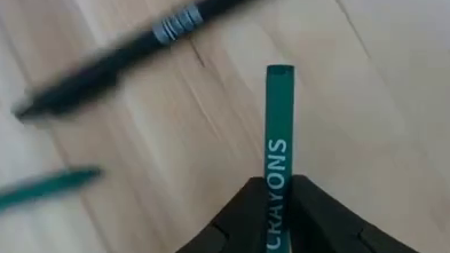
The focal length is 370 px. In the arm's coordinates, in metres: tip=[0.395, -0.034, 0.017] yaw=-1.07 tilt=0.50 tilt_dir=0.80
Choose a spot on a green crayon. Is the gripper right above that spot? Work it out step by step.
Green crayon: pixel (278, 127)
Going straight down, the gripper lands at: (286, 192)
Offset right in the picture ≈ 0.000 m
Offset up in the picture ≈ 0.018 m
Picture right, in the arm's axes = (cos(yaw), sin(yaw)) = (cos(-1.07), sin(-1.07)) = (0.480, -0.877)
Picture up, in the arm's axes = (-sin(yaw), cos(yaw)) = (0.877, 0.480)
Move = offset right * picture right + offset up * picture up = 0.000 * (0.480, -0.877) + 0.018 * (0.877, 0.480) = (0.016, 0.009) m
Goal = tip + move = (0.395, -0.034) + (0.016, 0.009) = (0.411, -0.025) m
Length of the move = sqrt(0.016^2 + 0.009^2) = 0.018 m
Lined up (within 0.02 m)? 0.018 < 0.02, so yes
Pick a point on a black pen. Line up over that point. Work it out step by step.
Black pen: pixel (188, 17)
Going straight down, the gripper lands at: (286, 192)
Offset right in the picture ≈ -0.034 m
Offset up in the picture ≈ 0.063 m
Picture right, in the arm's axes = (cos(yaw), sin(yaw)) = (cos(-1.07), sin(-1.07)) = (0.480, -0.877)
Picture up, in the arm's axes = (-sin(yaw), cos(yaw)) = (0.877, 0.480)
Move = offset right * picture right + offset up * picture up = -0.034 * (0.480, -0.877) + 0.063 * (0.877, 0.480) = (0.039, 0.060) m
Goal = tip + move = (0.395, -0.034) + (0.039, 0.060) = (0.434, 0.026) m
Length of the move = sqrt(0.039^2 + 0.060^2) = 0.072 m
Lined up before the move (within 0.02 m)? 0.072 >= 0.02, so no
